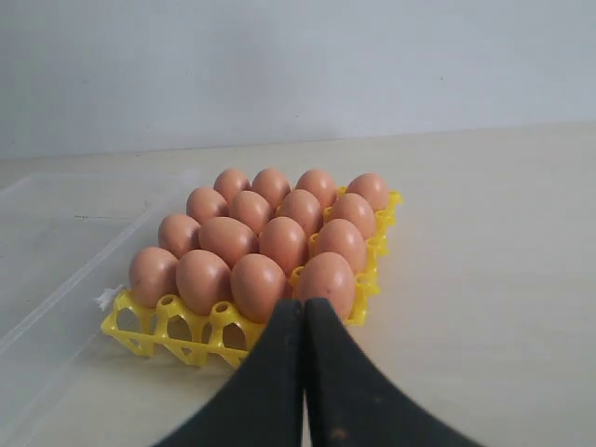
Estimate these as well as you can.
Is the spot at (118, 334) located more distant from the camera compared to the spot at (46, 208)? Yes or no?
No.
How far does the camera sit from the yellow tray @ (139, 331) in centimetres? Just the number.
37.1
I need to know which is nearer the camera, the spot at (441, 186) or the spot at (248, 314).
spot at (248, 314)
